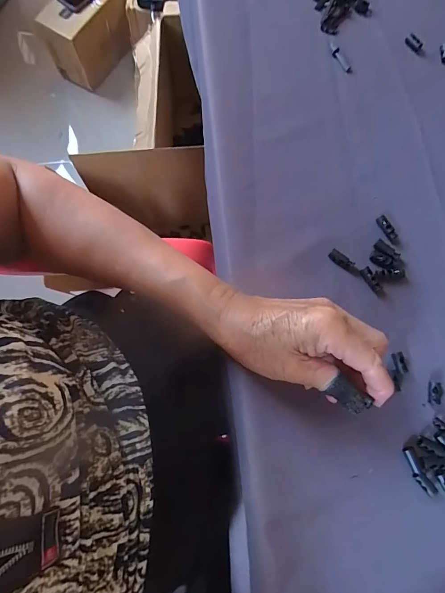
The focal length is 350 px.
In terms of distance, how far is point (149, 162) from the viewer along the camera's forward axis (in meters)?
0.625

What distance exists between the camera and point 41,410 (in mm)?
198

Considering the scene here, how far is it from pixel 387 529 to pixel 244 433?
127 mm

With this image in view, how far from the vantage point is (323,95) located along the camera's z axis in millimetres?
361

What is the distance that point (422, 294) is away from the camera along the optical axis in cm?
31.8

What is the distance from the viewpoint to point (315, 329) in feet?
0.758

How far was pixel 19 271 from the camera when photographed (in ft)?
1.143

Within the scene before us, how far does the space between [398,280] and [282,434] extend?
0.567 feet

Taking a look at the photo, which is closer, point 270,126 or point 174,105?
point 270,126

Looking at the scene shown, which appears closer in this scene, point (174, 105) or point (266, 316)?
point (266, 316)

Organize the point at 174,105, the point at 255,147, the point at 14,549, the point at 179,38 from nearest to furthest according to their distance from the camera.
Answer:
the point at 14,549 → the point at 255,147 → the point at 179,38 → the point at 174,105

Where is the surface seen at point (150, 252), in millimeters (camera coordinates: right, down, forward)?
(-56, -34, 272)

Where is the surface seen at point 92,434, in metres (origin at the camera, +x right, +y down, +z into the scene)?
(-0.089, 0.095, 0.239)

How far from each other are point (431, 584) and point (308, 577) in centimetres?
9.0

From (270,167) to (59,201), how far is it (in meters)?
0.194

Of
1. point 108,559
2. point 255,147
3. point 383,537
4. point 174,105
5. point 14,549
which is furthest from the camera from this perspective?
point 174,105

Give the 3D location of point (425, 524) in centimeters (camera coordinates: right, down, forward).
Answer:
(15.6, 17.5, 26.6)

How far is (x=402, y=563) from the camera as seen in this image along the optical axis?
10.20 inches

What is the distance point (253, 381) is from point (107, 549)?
0.154 metres

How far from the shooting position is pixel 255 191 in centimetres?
33.6

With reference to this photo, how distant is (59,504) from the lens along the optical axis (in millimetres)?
197

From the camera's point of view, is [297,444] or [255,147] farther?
[255,147]

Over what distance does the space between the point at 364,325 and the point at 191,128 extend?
36.43 inches
